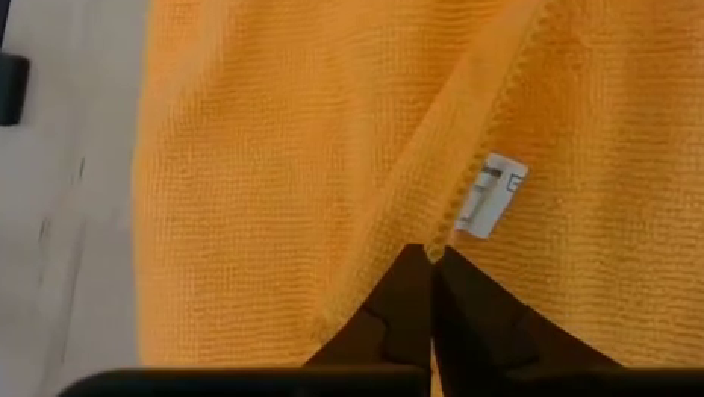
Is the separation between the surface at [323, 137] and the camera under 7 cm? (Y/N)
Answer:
N
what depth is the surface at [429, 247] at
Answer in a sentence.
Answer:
I'd estimate 11.1 cm.
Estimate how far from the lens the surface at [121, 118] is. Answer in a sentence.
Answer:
It's about 16.9 cm away.
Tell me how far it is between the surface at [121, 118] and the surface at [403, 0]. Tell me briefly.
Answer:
roughly 10.4 cm
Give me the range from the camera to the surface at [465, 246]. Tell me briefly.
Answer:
Approximately 11.9 cm.
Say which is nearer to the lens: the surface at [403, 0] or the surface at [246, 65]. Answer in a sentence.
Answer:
It looks like the surface at [403, 0] is nearer.
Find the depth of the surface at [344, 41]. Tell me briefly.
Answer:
13.0 cm.
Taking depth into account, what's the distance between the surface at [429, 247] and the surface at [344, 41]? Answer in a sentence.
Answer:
That's roughly 6.0 cm.
